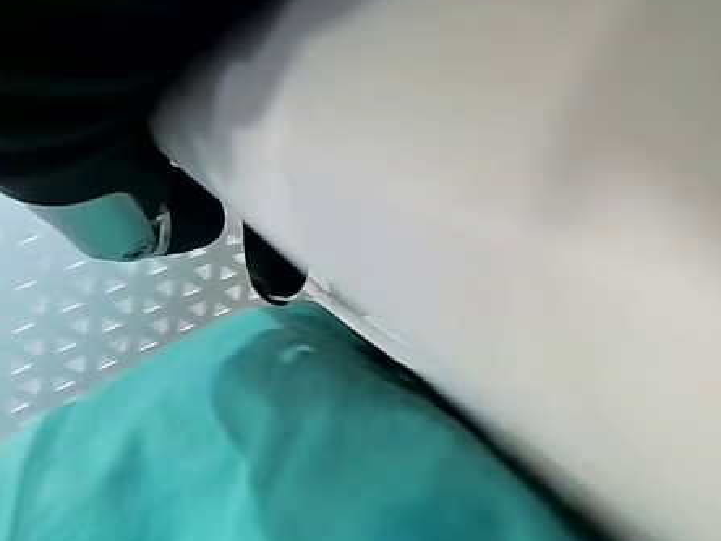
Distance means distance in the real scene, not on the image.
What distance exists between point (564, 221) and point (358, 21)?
0.116ft

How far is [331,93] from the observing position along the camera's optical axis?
0.213 feet

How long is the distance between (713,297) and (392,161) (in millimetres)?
35

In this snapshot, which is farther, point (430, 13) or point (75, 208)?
point (75, 208)

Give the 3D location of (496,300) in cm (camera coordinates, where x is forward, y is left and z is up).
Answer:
(6.0, -1.6, -0.4)

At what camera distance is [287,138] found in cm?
7.0

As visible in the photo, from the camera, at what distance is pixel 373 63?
62 mm

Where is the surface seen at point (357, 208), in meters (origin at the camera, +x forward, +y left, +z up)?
(0.067, 0.000, 0.008)

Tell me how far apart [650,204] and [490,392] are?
0.032 meters

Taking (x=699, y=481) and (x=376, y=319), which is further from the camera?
(x=376, y=319)

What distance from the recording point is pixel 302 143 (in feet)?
0.225

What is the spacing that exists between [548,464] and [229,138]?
6.5cm

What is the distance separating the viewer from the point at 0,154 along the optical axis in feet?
0.231

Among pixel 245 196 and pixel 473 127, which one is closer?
pixel 473 127

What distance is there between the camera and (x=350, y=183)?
6.6 centimetres

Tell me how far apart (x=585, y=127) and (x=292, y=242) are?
4.4 centimetres

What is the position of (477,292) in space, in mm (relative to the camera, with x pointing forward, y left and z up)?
(61, -14, -3)

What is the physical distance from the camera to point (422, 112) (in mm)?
59

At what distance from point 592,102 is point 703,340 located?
0.025 m

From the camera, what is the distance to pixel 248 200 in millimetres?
79

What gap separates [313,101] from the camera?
66mm
